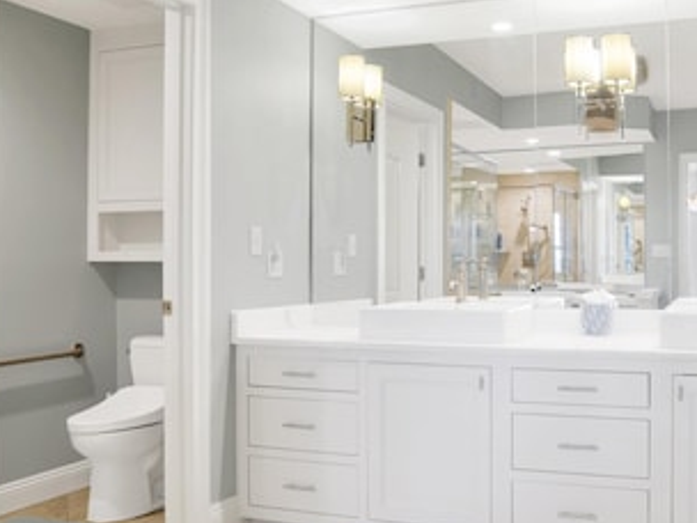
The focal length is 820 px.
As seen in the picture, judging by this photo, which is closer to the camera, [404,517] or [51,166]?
[404,517]

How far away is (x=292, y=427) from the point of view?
318 centimetres

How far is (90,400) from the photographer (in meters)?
4.33

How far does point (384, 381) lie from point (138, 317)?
1.88 metres

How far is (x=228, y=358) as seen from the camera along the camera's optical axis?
10.7 feet

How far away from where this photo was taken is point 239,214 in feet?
10.7

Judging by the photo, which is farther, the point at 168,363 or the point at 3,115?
the point at 3,115

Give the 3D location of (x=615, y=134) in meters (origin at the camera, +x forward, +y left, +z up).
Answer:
(3.16, -1.07, 0.51)

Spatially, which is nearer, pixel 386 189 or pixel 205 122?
pixel 205 122

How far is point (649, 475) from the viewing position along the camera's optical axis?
2.58 meters

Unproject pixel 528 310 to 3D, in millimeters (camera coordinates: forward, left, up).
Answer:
(3177, -718, -196)

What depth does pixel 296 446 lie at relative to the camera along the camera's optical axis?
3169 mm

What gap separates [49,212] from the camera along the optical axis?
4170mm

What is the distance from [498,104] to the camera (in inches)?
134

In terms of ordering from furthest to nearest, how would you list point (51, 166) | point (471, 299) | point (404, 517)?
point (51, 166) > point (471, 299) > point (404, 517)

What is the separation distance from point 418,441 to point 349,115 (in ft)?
5.11

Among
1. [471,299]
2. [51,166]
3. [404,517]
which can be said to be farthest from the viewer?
[51,166]

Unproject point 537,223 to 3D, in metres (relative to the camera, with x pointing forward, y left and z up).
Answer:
(3.38, -0.80, 0.16)

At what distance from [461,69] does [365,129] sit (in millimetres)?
515

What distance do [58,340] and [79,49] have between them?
1.46m

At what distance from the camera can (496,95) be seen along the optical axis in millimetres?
3426

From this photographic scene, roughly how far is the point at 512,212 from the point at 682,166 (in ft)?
2.35

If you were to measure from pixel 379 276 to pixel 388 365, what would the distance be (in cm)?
78
